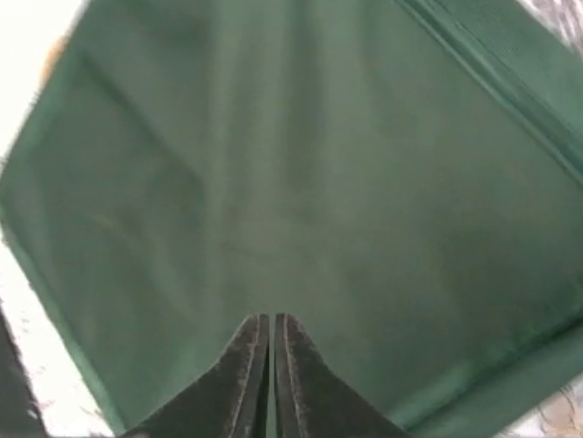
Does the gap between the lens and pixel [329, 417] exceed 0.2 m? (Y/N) N
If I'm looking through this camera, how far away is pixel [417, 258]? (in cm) 20.0 cm.
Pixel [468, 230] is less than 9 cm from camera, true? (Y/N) N
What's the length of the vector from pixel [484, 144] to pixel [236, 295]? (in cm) Roughly 10.7 cm in a straight line.
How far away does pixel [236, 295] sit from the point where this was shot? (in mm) Around 245 mm.
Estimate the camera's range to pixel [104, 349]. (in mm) 295 mm from the camera.
